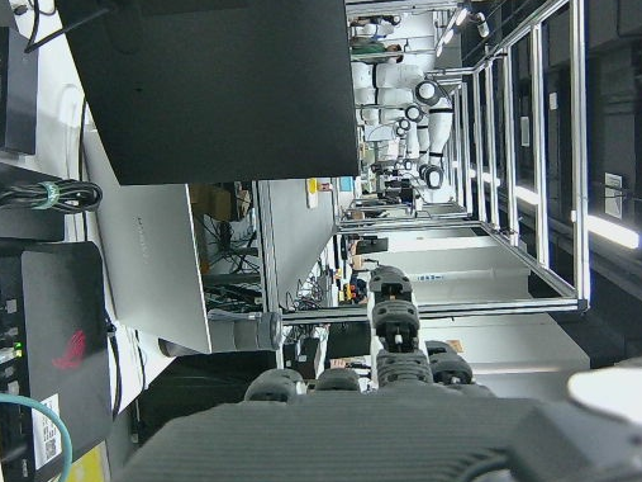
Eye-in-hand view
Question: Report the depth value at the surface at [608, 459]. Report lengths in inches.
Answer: Approximately 2.7 inches.

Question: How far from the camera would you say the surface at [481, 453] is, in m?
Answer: The surface at [481, 453] sits about 0.086 metres away.

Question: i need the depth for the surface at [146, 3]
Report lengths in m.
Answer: Estimated at 0.626 metres.

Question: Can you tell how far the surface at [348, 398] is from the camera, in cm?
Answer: The depth is 10.4 centimetres.

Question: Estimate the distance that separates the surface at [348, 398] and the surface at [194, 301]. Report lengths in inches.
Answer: Looks like 30.2 inches.

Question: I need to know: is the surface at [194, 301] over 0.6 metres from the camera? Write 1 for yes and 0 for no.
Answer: 1

